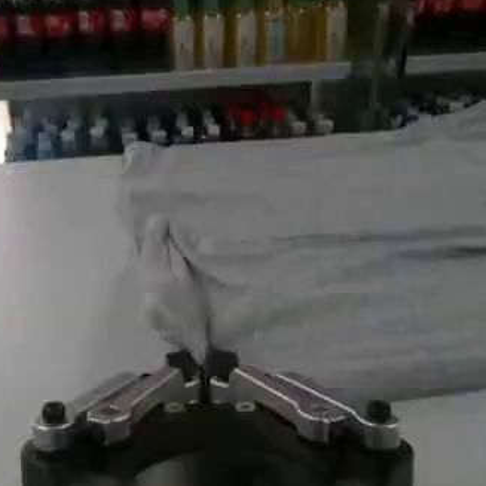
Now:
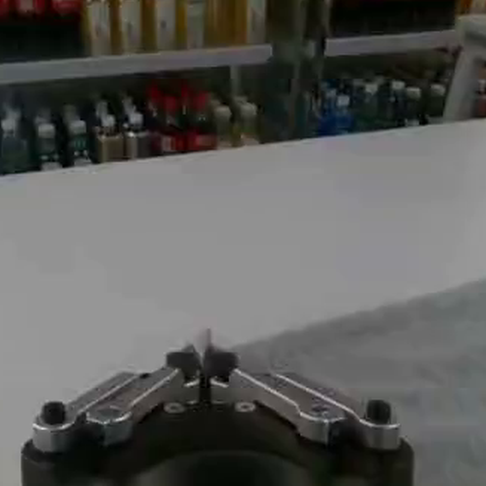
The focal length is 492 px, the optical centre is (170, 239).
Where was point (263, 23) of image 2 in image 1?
[343, 40]
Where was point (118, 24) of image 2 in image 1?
[201, 41]
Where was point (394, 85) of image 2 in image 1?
[482, 104]
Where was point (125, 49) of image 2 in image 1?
[207, 65]
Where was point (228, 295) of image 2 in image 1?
[255, 251]
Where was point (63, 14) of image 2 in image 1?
[150, 32]
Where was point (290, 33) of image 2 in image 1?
[370, 51]
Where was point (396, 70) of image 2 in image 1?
[485, 90]
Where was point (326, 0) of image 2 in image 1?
[408, 18]
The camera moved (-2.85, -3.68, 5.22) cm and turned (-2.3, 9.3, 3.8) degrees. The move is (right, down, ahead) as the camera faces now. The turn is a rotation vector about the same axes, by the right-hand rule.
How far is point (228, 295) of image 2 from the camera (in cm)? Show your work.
In image 1: (255, 251)
Lens distortion: small
With the camera's turn undone = (255, 251) rotated by (2.3, -9.3, -3.8) degrees = (174, 228)
Shift in y = 228 − 295 = -67 px
Pixels from centre = 228 − 239 = -11 px
Depth = (focal length × move down − pixels from centre × move ahead) ÷ shift = (492 × (-3.68) − (-11) × 5.22) ÷ (-67) = (-1810.56 − (-57.42)) ÷ (-67) = -1753.14 ÷ (-67) = 26.2 cm
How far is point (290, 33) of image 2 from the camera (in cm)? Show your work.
In image 1: (370, 51)
Lens distortion: small
With the camera's turn undone = (370, 51) rotated by (2.3, -9.3, -3.8) degrees = (272, 28)
Shift in x = 272 − 290 = -18 px
Pixels from centre = 272 − 170 = 102 px
Depth = (focal length × move right − pixels from centre × move ahead) ÷ shift = (492 × (-2.85) − 102 × 5.22) ÷ (-18) = (-1402.2 − 532.44) ÷ (-18) = -1934.64 ÷ (-18) = 107.5 cm
